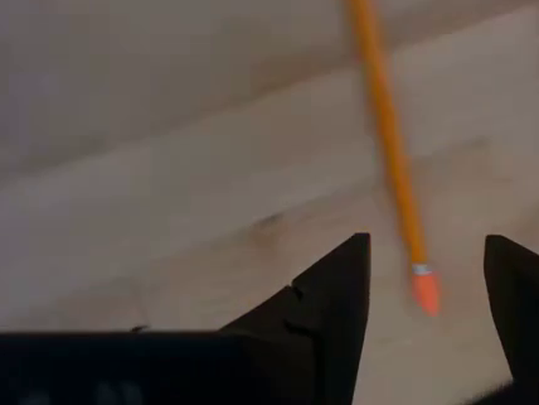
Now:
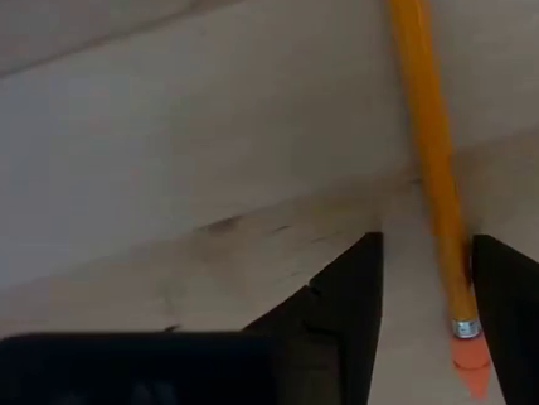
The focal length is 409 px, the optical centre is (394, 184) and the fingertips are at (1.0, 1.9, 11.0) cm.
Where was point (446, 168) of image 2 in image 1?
[402, 173]
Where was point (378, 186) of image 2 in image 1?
[362, 186]
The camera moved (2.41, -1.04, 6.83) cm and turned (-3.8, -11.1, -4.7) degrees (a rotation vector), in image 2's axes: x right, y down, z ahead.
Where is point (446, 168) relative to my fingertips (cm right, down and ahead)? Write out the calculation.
Match in image 1: (402, 173)
Lens distortion: small
Corrected for the turn = (402, 173) rotated by (3.8, 11.1, 4.7) degrees = (485, 149)
Shift in x = 485 − 446 = 39 px
Pixels from centre = 485 − 394 = 91 px
Depth = (focal length × move right − pixels from centre × move ahead) / shift = (409 × 2.41 − 91 × 6.83) / 39 = (985.69 − 621.53) / 39 = 364.16 / 39 = 9.3 cm
Right of the camera = (x − centre x) × depth / focal length = (446 − 394) × 9.3 / 409 = 1.2 cm
Down from the camera = (y − centre y) × depth / focal length = (168 − 184) × 9.3 / 409 = -0.4 cm
From the fingertips = (right, down, depth) − fingertips = (1.2, -0.4, 9.3) − (1.0, 1.9, 11.0) = (0.2, -2.3, -1.7) cm
Is that point where the fingertips would close? no
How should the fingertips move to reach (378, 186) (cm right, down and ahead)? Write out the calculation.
Match in image 1: (362, 186)
Lens distortion: small
Corrected for the turn = (362, 186) rotated by (3.8, 11.1, 4.7) degrees = (443, 159)
Shift in x = 443 − 378 = 65 px
Pixels from centre = 443 − 394 = 49 px
Depth = (focal length × move right − pixels from centre × move ahead) / shift = (409 × 2.41 − 49 × 6.83) / 65 = (985.69 − 334.67) / 65 = 651.02 / 65 = 10.0 cm
Right of the camera = (x − centre x) × depth / focal length = (378 − 394) × 10.0 / 409 = -0.4 cm
Down from the camera = (y − centre y) × depth / focal length = (186 − 184) × 10.0 / 409 = 0.0 cm
From the fingertips = (right, down, depth) − fingertips = (-0.4, 0.0, 10.0) − (1.0, 1.9, 11.0) = (-1.4, -1.9, -1.0) cm
Is that point where the fingertips would close? no
